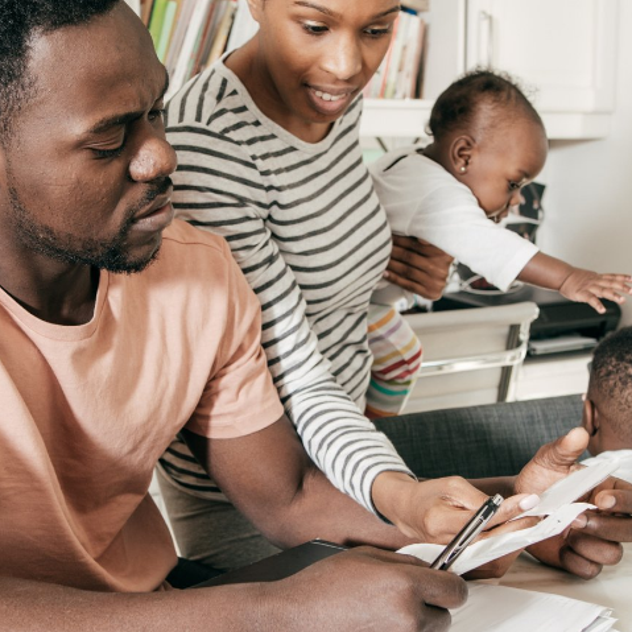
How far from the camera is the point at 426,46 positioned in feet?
9.95

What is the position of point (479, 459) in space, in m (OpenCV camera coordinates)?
(0.26, 0.23, 1.73)

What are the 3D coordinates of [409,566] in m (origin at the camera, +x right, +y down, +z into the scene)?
(0.08, 0.20, 0.87)

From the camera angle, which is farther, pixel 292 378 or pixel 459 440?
pixel 459 440

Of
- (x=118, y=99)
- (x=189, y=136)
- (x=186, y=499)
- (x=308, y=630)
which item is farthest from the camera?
(x=186, y=499)

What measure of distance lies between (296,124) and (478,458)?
656mm

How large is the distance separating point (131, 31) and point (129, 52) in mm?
29

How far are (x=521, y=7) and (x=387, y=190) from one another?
4.05 feet

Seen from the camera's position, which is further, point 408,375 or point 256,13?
point 408,375

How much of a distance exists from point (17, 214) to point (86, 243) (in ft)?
0.22

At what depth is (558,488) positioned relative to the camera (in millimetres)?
1039

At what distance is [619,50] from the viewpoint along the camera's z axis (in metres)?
3.11

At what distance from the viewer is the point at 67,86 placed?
0.97 m

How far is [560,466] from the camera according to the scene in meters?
1.19

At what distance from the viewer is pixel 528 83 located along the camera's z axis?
302cm

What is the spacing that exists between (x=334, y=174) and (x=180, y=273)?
13.2 inches

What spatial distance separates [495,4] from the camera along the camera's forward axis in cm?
294

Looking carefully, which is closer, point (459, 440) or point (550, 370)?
point (459, 440)

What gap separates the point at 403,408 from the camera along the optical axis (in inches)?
90.1

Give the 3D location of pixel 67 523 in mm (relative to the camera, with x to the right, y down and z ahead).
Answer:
(-241, 202, 1079)

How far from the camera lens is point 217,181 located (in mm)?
1284

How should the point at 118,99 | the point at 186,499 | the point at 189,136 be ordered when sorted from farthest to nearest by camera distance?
the point at 186,499, the point at 189,136, the point at 118,99

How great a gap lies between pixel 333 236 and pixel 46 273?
46 centimetres
